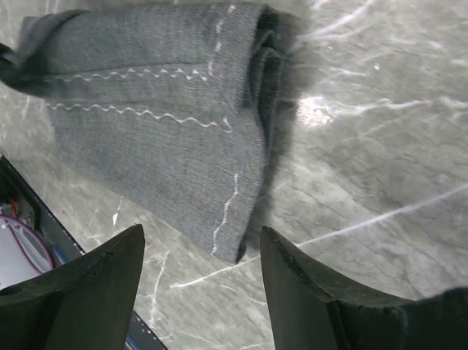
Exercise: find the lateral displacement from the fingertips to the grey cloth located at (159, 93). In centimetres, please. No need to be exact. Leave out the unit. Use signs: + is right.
-3
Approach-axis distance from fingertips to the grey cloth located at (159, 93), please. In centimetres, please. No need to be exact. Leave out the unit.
12
